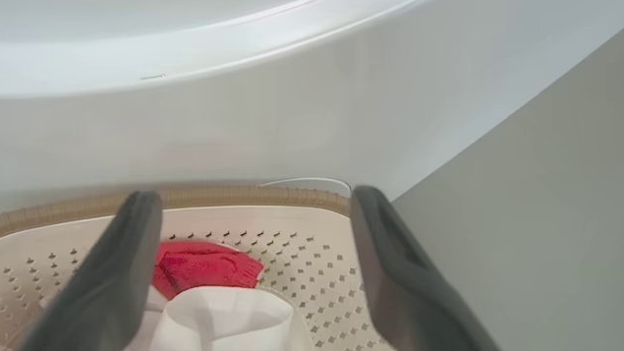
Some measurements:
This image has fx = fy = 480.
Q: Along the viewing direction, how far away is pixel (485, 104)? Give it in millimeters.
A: 316 millimetres.
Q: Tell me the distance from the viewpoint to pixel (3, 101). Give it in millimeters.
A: 200 millimetres.
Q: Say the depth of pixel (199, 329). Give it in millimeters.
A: 321 millimetres.
